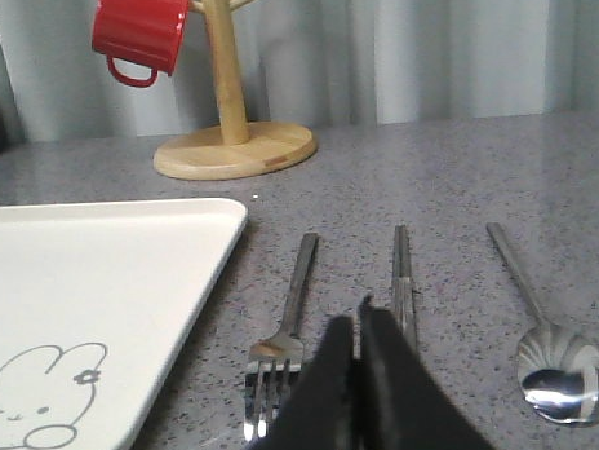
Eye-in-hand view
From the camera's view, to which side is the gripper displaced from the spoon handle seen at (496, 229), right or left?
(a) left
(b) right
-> (a) left
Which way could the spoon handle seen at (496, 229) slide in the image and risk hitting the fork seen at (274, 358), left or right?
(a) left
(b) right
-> (a) left
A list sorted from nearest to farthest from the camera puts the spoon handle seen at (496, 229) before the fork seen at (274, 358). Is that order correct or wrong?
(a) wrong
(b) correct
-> (a) wrong
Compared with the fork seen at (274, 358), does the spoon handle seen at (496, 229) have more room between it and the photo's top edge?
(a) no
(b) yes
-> (a) no
